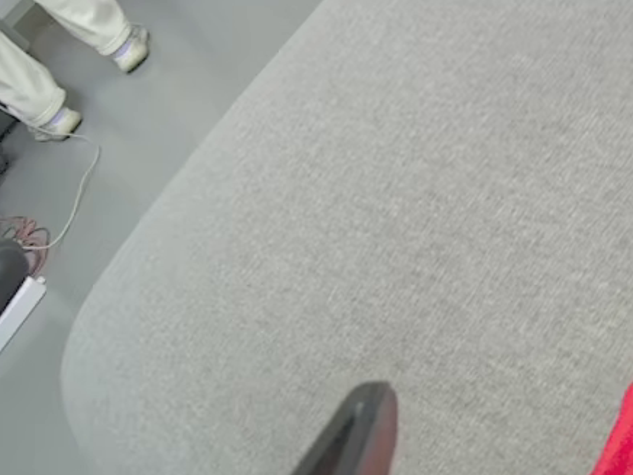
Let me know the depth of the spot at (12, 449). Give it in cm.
185 centimetres
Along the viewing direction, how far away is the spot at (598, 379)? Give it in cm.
22 centimetres
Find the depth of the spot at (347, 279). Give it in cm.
35 centimetres
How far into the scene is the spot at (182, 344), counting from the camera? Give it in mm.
432 millimetres
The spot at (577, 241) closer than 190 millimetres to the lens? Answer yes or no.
no
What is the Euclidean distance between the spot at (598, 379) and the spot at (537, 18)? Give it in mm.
220 millimetres
